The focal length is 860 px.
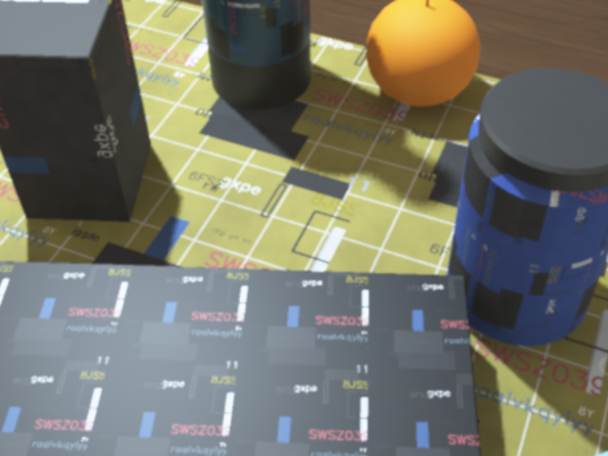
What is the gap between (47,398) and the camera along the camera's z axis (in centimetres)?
41.4

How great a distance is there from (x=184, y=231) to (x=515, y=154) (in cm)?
23.8

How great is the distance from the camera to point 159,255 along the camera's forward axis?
1.762 ft

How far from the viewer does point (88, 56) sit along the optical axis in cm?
45.7

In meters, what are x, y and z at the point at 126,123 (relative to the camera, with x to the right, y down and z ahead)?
(-0.111, -0.065, 0.536)

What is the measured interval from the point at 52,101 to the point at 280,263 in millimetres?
164

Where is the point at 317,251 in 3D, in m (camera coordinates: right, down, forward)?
(0.008, 0.014, 0.537)

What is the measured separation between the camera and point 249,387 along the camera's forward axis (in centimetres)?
41.5

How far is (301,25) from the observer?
591 millimetres

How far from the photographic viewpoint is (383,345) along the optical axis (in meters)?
0.43

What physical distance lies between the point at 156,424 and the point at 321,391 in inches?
3.08

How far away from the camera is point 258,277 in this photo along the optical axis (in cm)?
45.9

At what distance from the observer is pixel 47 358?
42.9 cm

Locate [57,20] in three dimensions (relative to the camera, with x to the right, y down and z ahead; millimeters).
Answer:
(-138, -116, 479)

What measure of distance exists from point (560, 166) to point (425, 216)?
0.17 metres

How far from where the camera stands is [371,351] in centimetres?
42.7
